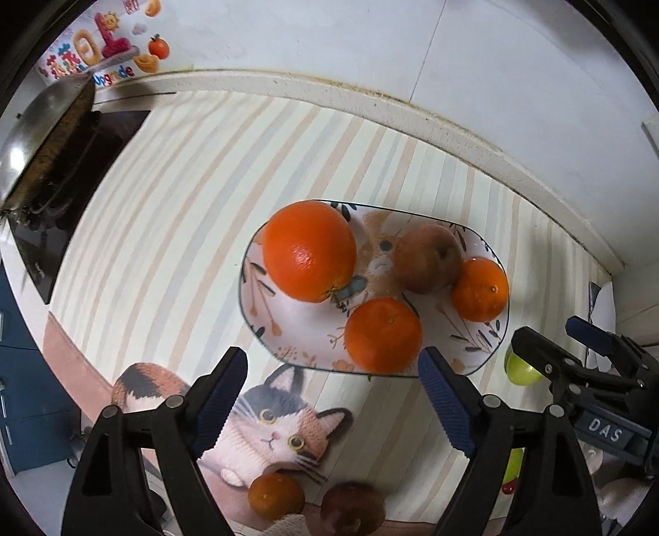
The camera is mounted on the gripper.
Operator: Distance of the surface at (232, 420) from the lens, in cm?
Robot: The estimated depth of the surface at (232, 420) from the camera is 21.1 cm.
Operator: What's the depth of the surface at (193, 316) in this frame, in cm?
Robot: The range from the camera to the surface at (193, 316) is 23.3 cm.
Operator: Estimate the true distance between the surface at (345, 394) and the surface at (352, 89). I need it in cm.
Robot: The surface at (352, 89) lies at a distance from the surface at (345, 394) of about 36.5 cm.
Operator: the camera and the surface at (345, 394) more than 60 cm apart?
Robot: no
